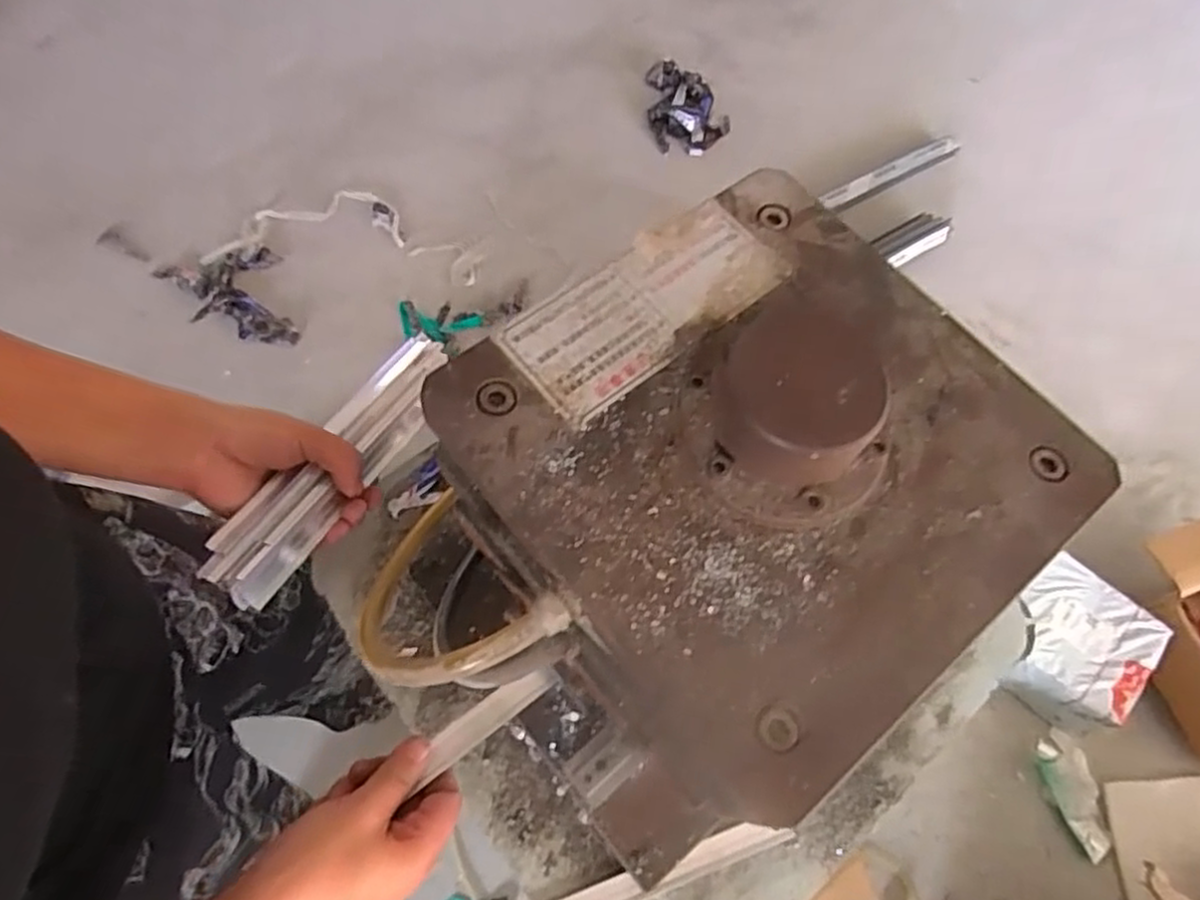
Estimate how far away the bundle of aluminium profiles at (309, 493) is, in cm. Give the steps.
Edges: (441, 346), (222, 589)
Actual span ≈ 22.8 cm
Span in the image = √((441 - 222)² + (589 - 346)²) = 327 px
Focal length ≈ 730 px
Depth = focal length × actual span / span in the image = 730 × 22.8 / 327 = 50.9 cm
